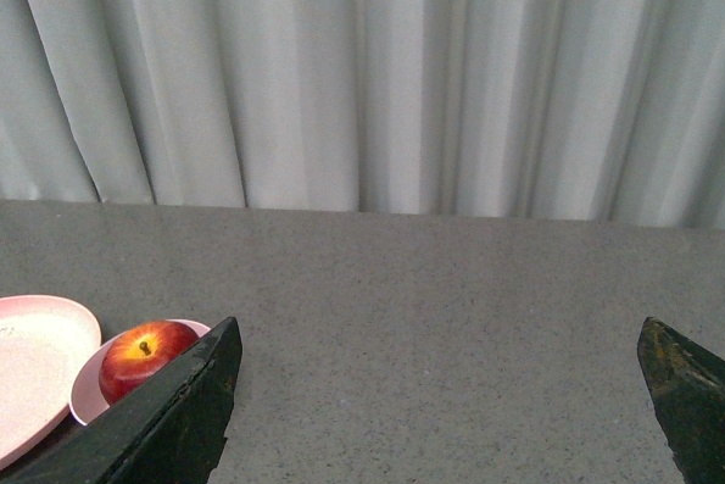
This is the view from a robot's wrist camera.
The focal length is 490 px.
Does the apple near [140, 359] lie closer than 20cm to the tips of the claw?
No
